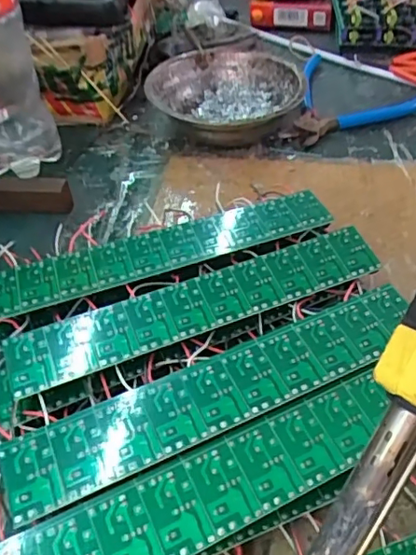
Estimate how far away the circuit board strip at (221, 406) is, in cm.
25.8
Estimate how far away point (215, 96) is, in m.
0.445
